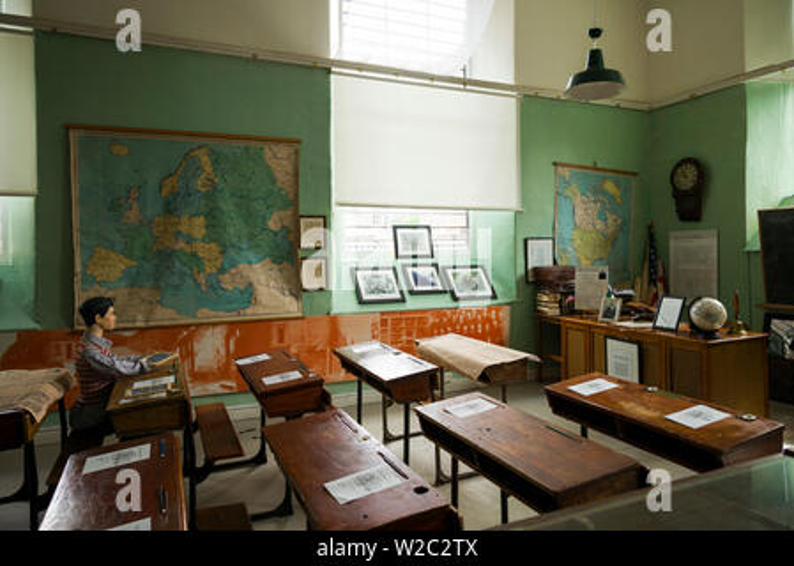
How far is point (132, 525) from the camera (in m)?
1.413
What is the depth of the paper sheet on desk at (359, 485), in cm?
170.7
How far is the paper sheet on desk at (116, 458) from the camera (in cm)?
188.5
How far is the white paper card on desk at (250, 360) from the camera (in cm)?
379.3
